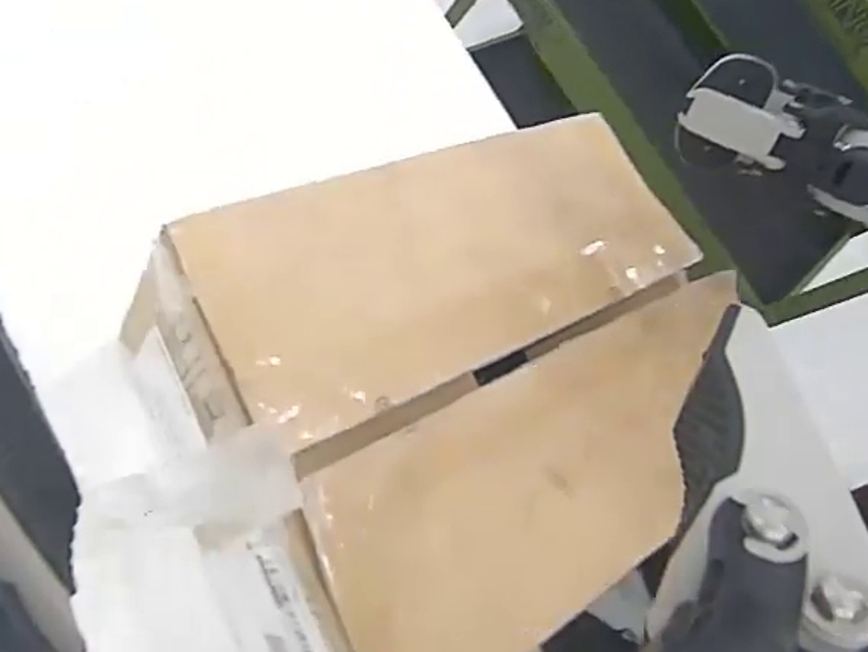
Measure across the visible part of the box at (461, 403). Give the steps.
Physical span ≈ 24.0 cm
Edges: (372, 170), (549, 634)
Apparent span = √((549 - 372)² + (634 - 170)²) = 497 px
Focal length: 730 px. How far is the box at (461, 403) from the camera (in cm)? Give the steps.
Depth = focal length · physical span / apparent span = 730 · 24.0 / 497 = 35.3 cm
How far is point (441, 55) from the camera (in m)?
0.676
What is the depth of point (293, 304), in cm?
32.8
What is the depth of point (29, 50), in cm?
50.3
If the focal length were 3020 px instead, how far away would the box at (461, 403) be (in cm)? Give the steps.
Depth = focal length · physical span / apparent span = 3020 · 24.0 / 497 = 145.8 cm
